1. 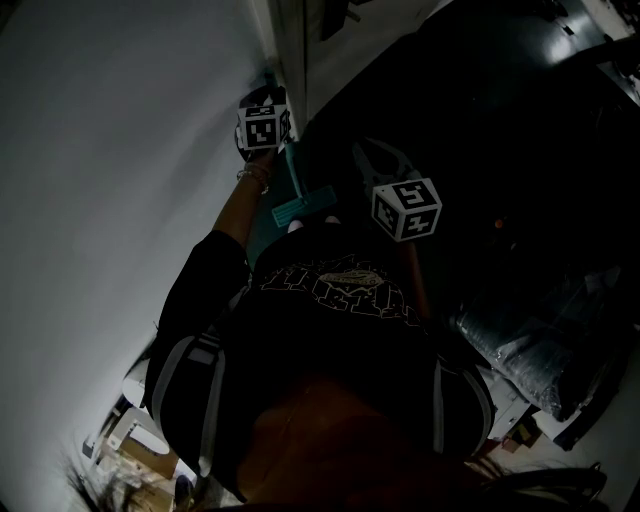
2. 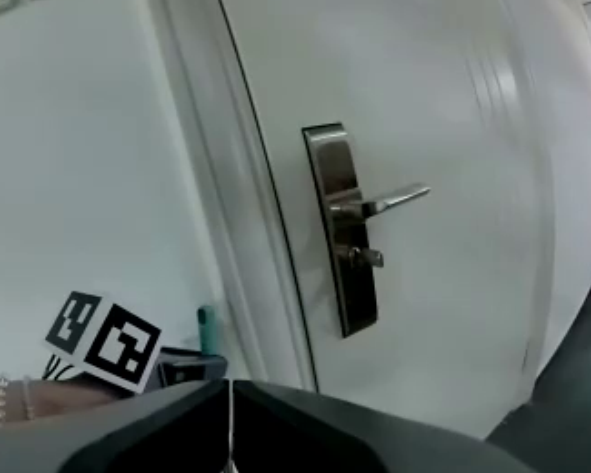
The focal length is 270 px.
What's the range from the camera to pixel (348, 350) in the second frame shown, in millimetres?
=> 463mm
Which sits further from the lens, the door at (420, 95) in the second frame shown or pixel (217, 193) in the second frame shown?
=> the door at (420, 95) in the second frame shown
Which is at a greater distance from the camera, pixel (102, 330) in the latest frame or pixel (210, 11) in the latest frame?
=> pixel (210, 11) in the latest frame
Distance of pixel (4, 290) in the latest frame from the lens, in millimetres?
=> 219mm
